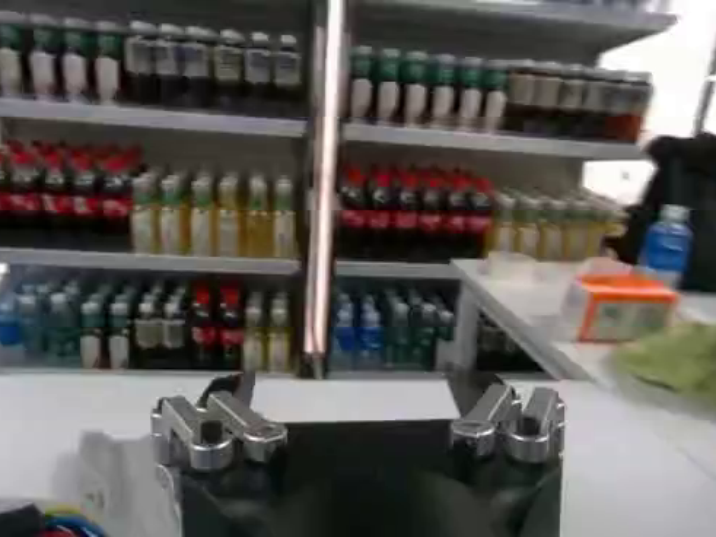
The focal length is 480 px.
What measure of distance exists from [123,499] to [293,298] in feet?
3.46

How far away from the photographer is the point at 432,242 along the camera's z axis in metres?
1.36

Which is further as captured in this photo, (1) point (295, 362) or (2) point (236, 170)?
(2) point (236, 170)

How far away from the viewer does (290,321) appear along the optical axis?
4.452 ft

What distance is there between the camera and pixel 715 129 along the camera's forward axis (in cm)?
201.8

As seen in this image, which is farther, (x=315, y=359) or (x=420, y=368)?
(x=420, y=368)

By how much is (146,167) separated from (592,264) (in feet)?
3.95

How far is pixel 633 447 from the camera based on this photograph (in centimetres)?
50.9

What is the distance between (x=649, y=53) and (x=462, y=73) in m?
0.97

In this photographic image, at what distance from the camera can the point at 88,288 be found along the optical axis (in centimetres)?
135.6

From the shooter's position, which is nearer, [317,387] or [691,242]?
[317,387]

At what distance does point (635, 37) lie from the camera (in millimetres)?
1409

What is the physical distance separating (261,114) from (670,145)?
3.245ft

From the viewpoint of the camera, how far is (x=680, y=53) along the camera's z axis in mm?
1803

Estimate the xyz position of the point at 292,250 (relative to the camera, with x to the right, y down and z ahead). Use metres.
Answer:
(-0.178, -0.048, 1.294)

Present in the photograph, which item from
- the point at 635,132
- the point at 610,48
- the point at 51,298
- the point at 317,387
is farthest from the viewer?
the point at 610,48

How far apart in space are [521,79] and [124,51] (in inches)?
39.57

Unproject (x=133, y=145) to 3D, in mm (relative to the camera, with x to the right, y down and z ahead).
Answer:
(-687, -375, 1452)

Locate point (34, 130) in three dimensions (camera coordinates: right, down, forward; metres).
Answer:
(-0.966, -0.410, 1.401)

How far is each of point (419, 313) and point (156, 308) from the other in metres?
0.73

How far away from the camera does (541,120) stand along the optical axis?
53.27 inches

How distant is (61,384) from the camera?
0.51 metres

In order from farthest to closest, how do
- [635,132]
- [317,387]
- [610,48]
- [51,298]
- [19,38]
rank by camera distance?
[610,48], [635,132], [51,298], [19,38], [317,387]
